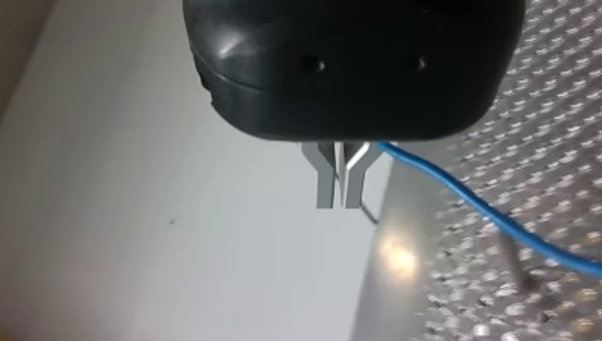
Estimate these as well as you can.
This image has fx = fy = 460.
how much further back is pixel column 6, row 17 compared to pixel column 447, row 290
A) 168.0 centimetres
B) 115.3 centimetres
Answer: A)
Which sits in front relative to the camera, pixel column 85, row 326 or pixel column 508, row 84?
A) pixel column 85, row 326
B) pixel column 508, row 84
Answer: B)
What's the depth to pixel column 426, row 157?
A) 39.6 centimetres
B) 78.8 centimetres
C) 19.9 centimetres
D) 157.1 centimetres
Answer: A)
So how far away from us is pixel column 19, row 209 in this picture?
A) 180.0 centimetres
B) 305.3 centimetres
Answer: A)
